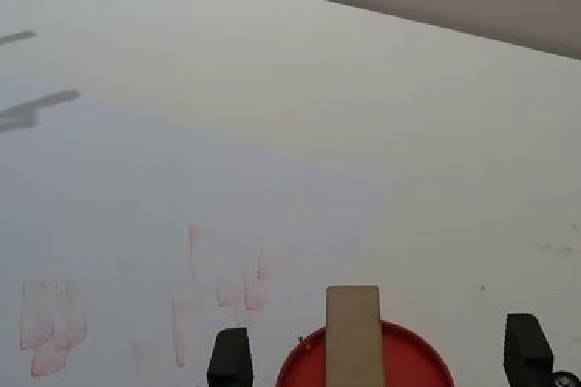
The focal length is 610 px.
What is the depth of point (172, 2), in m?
0.45
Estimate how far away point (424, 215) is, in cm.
29.9
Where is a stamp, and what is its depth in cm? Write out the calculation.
Location: (353, 366)
Opposite edges: (325, 369), (383, 369)
Span in pixels = 383 - 325 = 58 px
Actual span ~ 1.8 cm
Distance from the camera = focal length * actual span / span in pixels = 610 * 1.8 / 58 = 18.9 cm
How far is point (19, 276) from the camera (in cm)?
26.1
